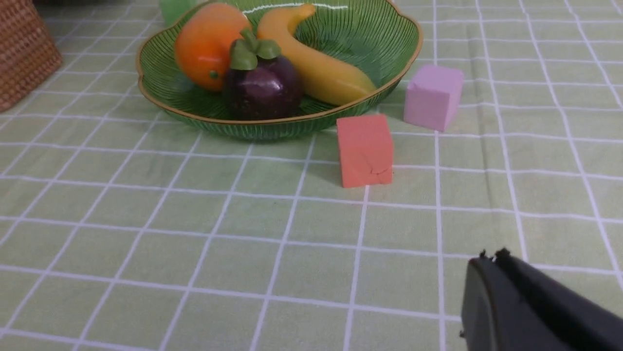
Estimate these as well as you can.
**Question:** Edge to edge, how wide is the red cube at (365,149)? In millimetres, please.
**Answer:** Around 36 mm, I'd say.

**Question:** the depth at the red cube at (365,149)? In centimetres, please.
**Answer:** About 29.2 cm.

